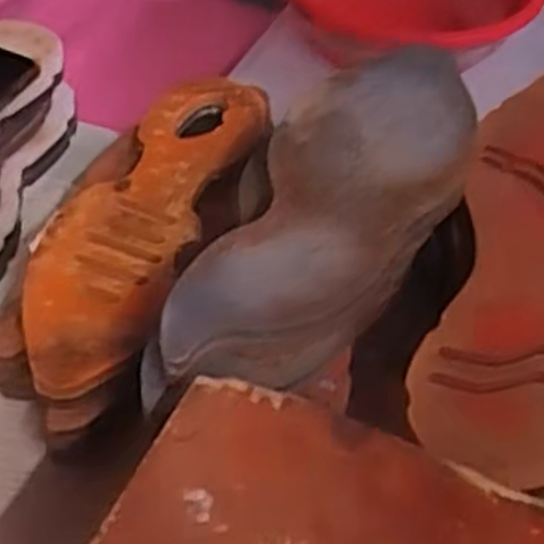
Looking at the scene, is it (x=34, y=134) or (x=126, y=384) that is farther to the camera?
(x=34, y=134)

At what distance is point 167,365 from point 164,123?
1.006 ft

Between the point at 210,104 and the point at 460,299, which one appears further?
the point at 210,104

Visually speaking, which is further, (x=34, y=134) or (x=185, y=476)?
(x=34, y=134)

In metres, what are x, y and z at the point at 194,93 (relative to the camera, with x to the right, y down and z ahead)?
(-0.058, -0.134, 0.704)

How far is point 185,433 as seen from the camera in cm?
39.4

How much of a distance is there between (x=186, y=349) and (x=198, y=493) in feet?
0.26

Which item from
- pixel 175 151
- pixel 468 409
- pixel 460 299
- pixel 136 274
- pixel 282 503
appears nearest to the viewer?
pixel 282 503

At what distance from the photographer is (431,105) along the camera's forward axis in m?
0.57

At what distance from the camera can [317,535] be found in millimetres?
367

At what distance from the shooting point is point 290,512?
37.2 cm

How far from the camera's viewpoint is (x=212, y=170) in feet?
2.16

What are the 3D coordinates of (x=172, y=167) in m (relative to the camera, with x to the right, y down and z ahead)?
(-0.070, -0.073, 0.658)

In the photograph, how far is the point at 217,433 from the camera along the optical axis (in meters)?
0.40

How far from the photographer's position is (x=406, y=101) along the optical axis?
577 millimetres

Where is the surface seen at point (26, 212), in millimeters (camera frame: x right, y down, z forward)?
(-201, -49, 771)

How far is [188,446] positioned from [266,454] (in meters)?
0.03

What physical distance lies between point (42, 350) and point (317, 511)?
232mm

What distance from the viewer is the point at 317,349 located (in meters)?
0.47

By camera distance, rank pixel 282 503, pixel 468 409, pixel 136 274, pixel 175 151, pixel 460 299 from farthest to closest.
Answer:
pixel 175 151
pixel 136 274
pixel 460 299
pixel 468 409
pixel 282 503

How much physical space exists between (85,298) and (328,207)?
0.17 metres

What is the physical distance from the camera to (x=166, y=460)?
386 millimetres

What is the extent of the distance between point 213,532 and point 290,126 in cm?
25.6
